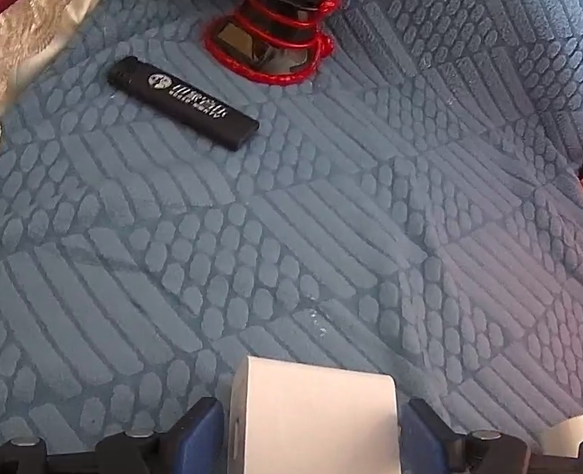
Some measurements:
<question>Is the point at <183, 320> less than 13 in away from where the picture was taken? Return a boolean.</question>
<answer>True</answer>
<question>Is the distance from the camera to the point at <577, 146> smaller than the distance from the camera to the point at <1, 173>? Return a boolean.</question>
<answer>False</answer>
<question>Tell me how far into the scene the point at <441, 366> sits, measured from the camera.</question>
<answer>8.3 in</answer>
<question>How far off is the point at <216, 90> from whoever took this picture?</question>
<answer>10.7 in</answer>
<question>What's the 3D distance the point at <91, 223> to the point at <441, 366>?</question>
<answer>6.1 in</answer>
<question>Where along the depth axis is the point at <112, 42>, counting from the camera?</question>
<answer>10.3 in</answer>
